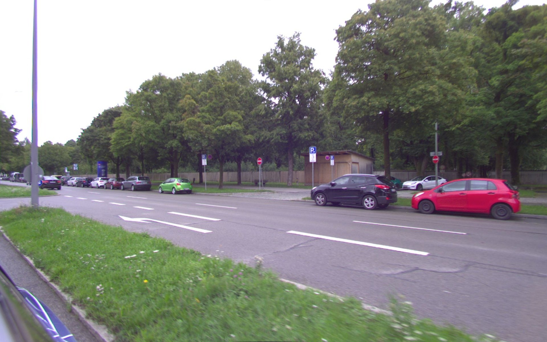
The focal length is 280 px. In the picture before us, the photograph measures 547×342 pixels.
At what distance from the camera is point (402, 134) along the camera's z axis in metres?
18.3

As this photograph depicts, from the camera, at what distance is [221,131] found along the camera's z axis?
24086 mm

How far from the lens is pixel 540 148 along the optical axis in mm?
40923

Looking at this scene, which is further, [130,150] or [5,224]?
[130,150]

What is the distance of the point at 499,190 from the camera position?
34.0ft

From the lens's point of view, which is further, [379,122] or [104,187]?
[104,187]

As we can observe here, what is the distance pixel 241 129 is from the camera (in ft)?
82.6

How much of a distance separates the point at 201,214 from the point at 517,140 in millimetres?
33333

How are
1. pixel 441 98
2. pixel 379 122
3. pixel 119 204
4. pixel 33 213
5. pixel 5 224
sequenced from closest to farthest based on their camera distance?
pixel 5 224 < pixel 33 213 < pixel 441 98 < pixel 119 204 < pixel 379 122

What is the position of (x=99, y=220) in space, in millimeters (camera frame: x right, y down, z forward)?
(-5492, 1573, 9189)

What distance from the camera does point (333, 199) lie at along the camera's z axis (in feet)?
47.1

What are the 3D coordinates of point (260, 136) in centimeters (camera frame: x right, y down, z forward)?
(-79, -314, 2702)

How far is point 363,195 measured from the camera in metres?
13.5

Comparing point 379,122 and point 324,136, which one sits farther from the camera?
point 324,136

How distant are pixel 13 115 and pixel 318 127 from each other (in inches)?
1435

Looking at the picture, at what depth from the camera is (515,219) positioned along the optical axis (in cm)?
1017

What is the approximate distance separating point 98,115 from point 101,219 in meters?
38.6

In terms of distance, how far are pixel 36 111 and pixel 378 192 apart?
13.5 metres

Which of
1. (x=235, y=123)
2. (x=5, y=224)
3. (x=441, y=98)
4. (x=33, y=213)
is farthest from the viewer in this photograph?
(x=235, y=123)

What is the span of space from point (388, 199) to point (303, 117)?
63.6 ft

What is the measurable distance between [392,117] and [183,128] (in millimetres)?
20938

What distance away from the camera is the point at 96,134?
40811 mm

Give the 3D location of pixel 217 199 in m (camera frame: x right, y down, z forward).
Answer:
(-3.63, 2.01, 19.86)
